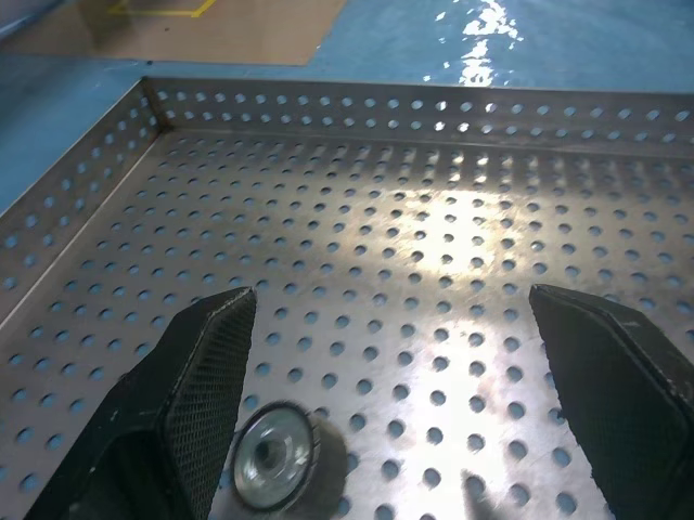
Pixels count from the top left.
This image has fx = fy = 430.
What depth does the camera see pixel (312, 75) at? approximately 357mm
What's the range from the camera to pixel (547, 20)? approximately 398mm
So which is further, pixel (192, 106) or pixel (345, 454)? pixel (192, 106)
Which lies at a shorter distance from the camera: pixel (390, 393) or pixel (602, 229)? pixel (390, 393)
